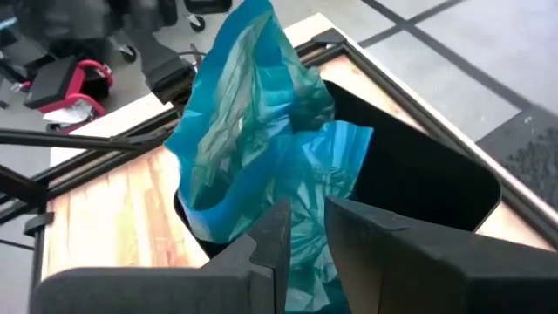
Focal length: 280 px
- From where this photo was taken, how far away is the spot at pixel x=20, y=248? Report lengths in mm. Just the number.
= 543
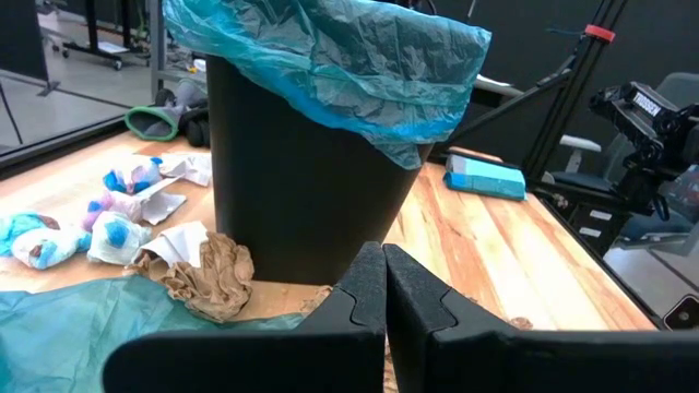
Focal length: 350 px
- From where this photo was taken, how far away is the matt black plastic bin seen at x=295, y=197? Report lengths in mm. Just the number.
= 225
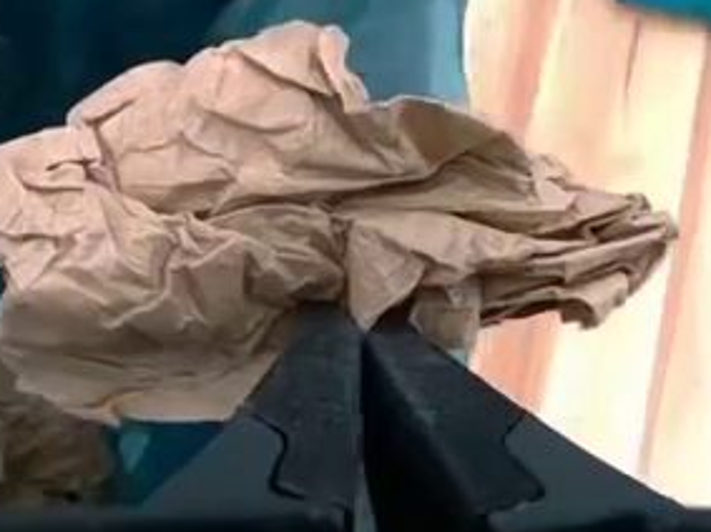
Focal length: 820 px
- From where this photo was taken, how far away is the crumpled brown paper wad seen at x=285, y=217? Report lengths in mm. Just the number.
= 114
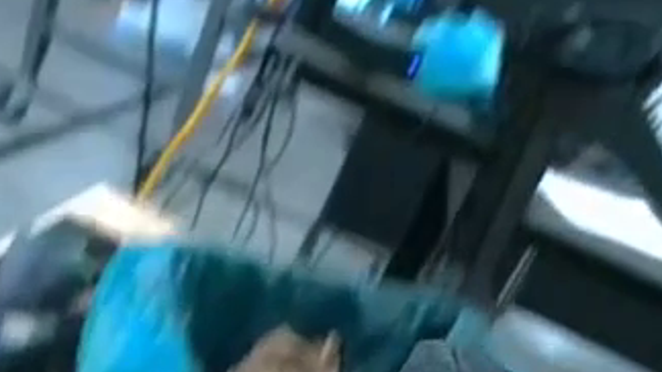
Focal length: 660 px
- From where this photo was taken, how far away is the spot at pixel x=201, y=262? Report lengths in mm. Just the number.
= 351
